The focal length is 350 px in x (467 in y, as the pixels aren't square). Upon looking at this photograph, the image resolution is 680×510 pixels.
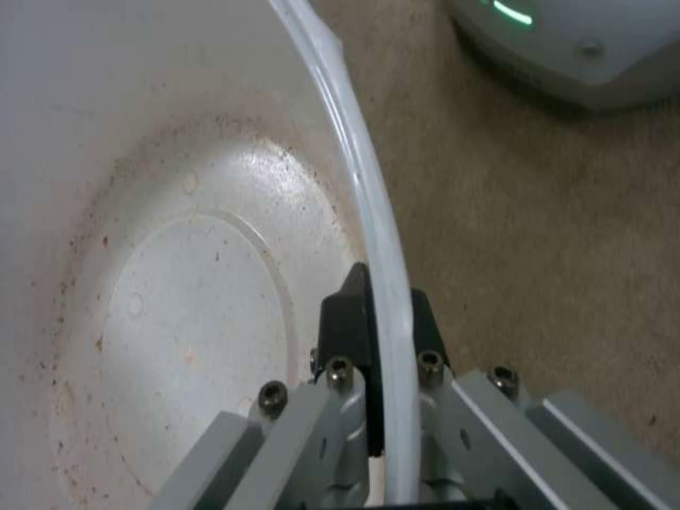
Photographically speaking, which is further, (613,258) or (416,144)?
(416,144)

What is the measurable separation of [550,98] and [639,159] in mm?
151

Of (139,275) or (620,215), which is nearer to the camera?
(139,275)

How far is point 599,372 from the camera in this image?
0.549 metres

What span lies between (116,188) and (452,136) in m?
0.601

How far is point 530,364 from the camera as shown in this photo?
1.930 ft

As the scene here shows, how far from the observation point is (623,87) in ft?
1.546

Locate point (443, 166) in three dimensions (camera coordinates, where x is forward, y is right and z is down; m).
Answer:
(0.678, 0.202, -0.132)

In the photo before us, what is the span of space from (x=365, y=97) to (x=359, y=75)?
4.3cm

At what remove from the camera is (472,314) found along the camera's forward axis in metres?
0.625

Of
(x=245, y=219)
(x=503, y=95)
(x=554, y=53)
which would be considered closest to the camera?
(x=245, y=219)

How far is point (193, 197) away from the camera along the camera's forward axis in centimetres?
20.1

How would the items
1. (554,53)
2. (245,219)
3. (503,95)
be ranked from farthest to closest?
1. (503,95)
2. (554,53)
3. (245,219)

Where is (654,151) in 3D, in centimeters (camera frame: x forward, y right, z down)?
(53.3, 48.7, -12.3)

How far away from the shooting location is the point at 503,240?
0.618m

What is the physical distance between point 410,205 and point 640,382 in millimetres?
423

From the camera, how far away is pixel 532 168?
23.76 inches

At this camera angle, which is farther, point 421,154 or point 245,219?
point 421,154

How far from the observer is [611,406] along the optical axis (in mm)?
541

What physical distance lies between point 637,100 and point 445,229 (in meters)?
0.312

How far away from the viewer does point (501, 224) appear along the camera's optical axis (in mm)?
621

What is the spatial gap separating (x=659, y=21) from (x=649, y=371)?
37.4 cm

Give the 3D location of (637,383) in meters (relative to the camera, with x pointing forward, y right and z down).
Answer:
(0.528, 0.457, 0.145)
